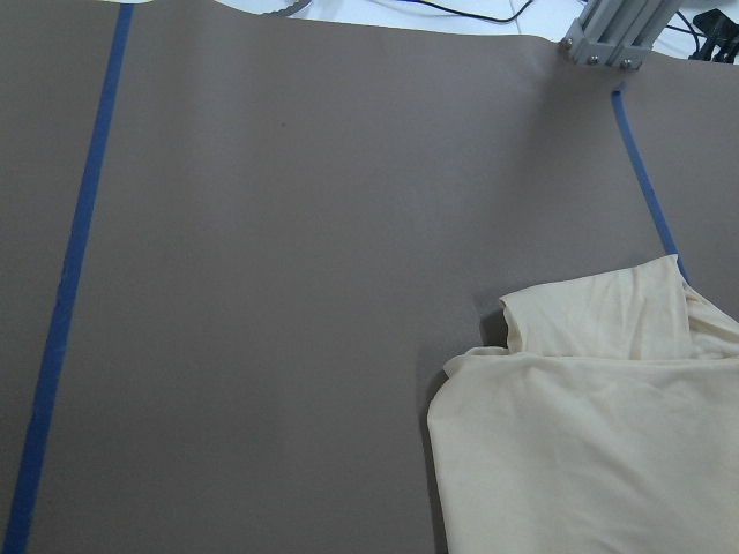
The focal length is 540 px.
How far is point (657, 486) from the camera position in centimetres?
28.6

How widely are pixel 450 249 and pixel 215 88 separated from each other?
0.204 meters

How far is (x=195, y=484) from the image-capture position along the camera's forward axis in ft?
0.864

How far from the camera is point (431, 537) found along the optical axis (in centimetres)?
27.1

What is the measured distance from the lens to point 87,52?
15.00 inches

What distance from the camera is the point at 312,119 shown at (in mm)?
387

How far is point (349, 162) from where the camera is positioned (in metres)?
0.375

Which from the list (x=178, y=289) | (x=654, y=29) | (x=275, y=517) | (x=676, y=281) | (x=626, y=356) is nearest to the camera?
(x=275, y=517)

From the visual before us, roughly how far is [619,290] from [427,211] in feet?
0.445

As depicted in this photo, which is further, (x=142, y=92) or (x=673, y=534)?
(x=142, y=92)

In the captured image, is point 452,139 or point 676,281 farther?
point 452,139

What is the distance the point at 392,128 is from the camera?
1.300ft

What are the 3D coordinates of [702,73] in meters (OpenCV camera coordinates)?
(0.307, -0.191, 0.494)

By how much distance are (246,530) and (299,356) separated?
92 mm

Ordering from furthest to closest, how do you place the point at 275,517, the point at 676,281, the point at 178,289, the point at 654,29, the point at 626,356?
the point at 654,29
the point at 676,281
the point at 626,356
the point at 178,289
the point at 275,517

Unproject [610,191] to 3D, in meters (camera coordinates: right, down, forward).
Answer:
(0.181, -0.067, 0.405)

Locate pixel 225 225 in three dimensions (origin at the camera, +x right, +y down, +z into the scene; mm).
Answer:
(-90, -34, 335)

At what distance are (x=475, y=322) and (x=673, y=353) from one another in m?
0.123

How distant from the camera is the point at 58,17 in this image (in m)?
0.392

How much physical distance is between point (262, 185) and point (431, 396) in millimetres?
173

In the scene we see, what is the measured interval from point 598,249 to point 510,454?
0.168m

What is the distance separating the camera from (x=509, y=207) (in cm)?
38.1
